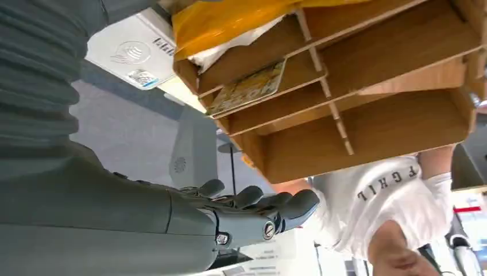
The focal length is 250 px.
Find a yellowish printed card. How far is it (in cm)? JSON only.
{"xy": [250, 88], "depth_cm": 17.1}
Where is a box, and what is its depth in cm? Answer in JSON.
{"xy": [367, 120], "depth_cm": 25.9}
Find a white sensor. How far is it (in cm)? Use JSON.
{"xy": [135, 49], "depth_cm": 23.0}
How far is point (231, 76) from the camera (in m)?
0.20
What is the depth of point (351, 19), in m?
0.16
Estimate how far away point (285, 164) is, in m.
0.29
